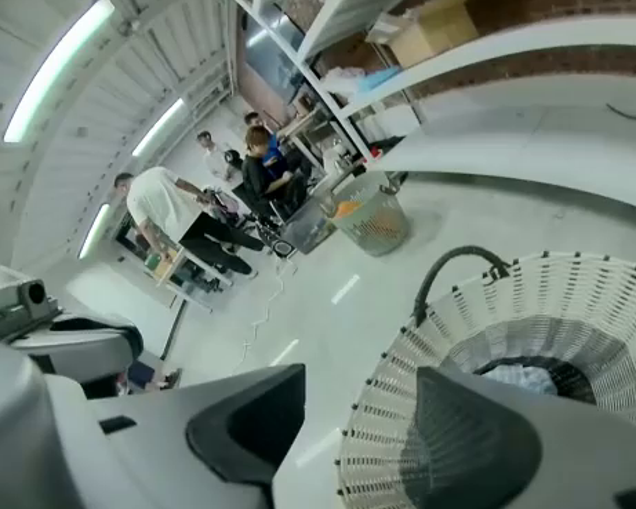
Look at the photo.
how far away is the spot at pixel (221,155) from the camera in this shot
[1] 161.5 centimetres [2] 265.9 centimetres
[2]
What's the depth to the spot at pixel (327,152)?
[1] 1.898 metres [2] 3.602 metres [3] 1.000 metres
[1]
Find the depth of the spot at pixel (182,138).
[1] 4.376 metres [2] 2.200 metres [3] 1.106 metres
[1]
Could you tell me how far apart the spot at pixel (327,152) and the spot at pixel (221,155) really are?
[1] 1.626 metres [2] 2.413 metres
[1]
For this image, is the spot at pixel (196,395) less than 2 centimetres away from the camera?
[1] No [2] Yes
[1]
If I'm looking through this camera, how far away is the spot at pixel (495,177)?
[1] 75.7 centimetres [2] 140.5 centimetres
[1]
